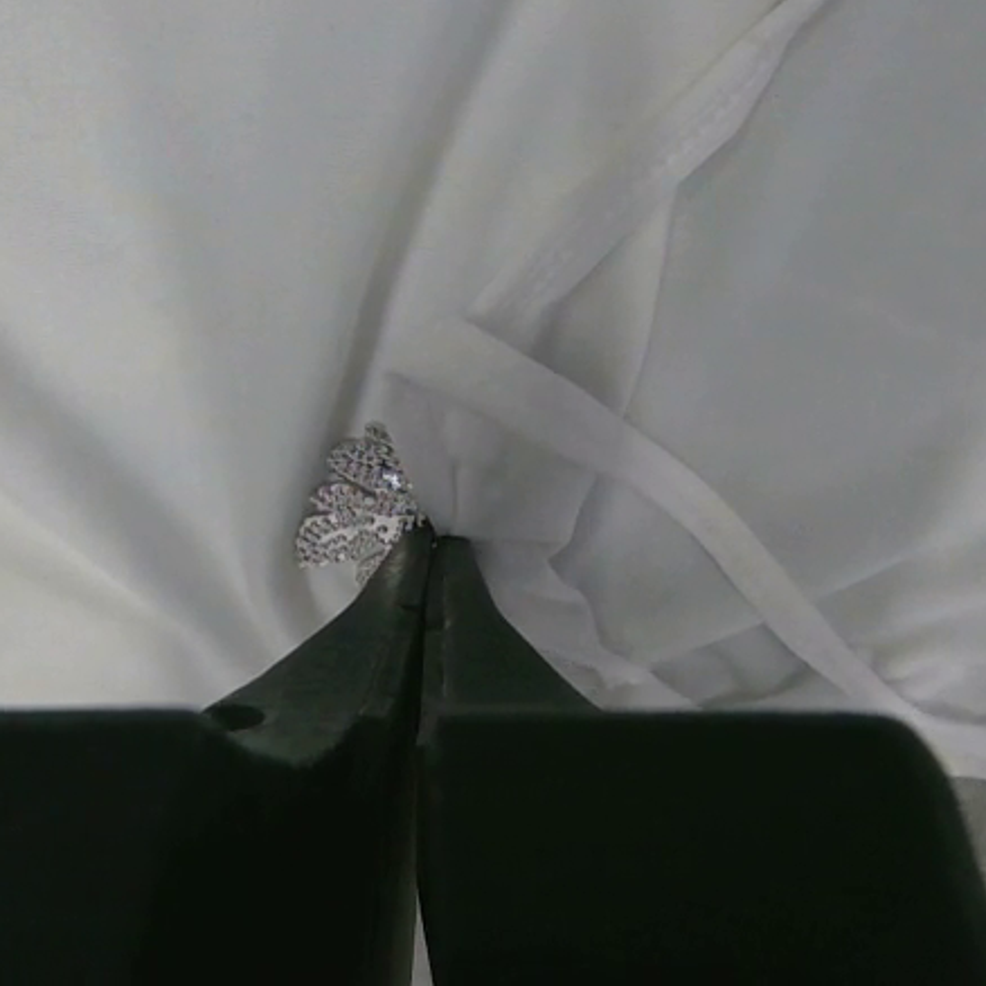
Looking at the picture, what's the actual width of the brooch at 359,509?
Looks like 1.7 cm.
closest to cam between the narrow strap at 626,471 and the garment at 66,244?
Going with the garment.
How far does the camera sit from the brooch at 359,509?
Its depth is about 15.0 cm.
